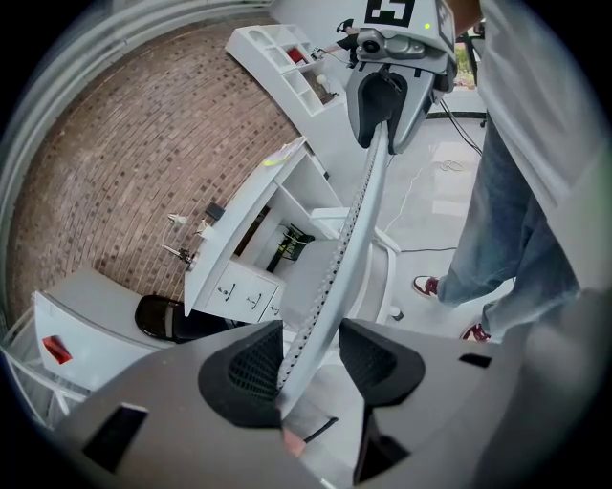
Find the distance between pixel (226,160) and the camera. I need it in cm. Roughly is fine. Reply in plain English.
In this image, the depth of pixel (226,160) is roughly 101 centimeters.
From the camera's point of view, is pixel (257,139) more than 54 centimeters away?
yes
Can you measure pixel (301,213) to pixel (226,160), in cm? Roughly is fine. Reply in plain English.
The distance separating pixel (301,213) and pixel (226,160) is roughly 80 centimeters.
